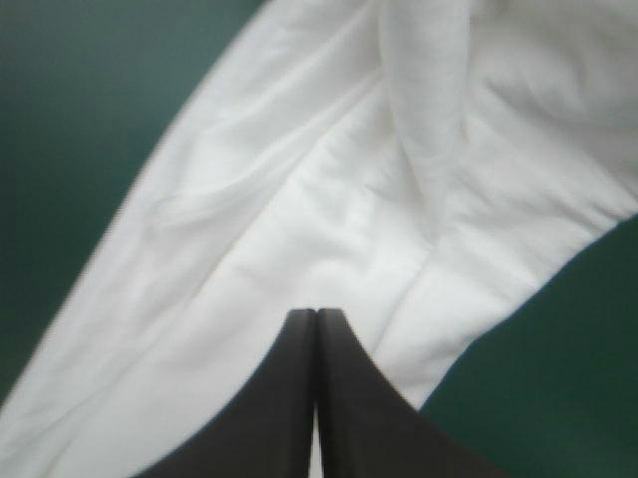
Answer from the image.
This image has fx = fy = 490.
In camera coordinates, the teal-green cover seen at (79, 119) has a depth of 16.8 cm.
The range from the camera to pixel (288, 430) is 6.9 cm.
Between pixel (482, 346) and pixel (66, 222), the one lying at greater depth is pixel (482, 346).
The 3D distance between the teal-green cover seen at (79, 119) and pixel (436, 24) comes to 13.1 cm.
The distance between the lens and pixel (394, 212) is 19.6 cm.
